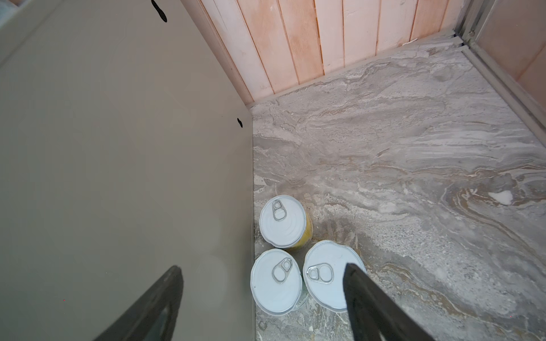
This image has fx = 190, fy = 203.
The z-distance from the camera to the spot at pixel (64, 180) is 5 in.
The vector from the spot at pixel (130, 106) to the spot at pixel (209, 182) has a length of 5 in.
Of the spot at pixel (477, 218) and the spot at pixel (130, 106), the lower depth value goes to the spot at pixel (130, 106).
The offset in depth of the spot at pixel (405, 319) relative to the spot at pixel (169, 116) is -6 in.
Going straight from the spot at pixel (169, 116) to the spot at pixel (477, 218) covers 16 in.
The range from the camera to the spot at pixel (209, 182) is 10 in.
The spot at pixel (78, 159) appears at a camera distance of 5 in.
